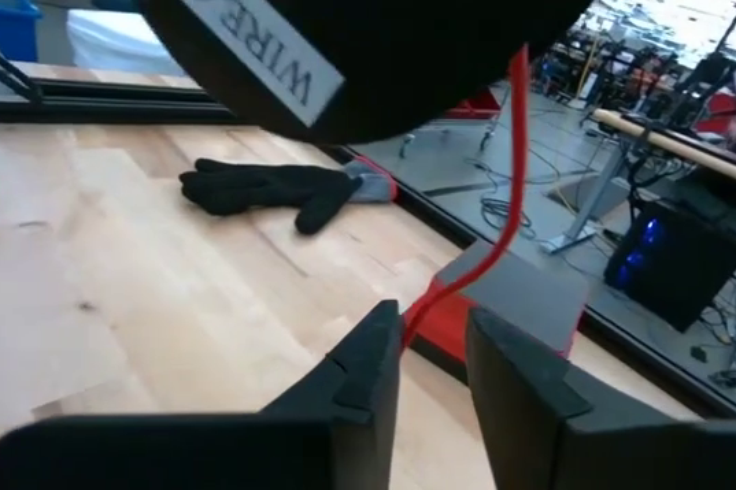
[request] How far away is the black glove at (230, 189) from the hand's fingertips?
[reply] roughly 324mm
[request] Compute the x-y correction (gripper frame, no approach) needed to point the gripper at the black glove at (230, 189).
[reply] left: 153mm, down: 34mm
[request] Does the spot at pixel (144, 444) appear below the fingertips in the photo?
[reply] yes
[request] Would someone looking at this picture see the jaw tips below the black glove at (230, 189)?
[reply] yes
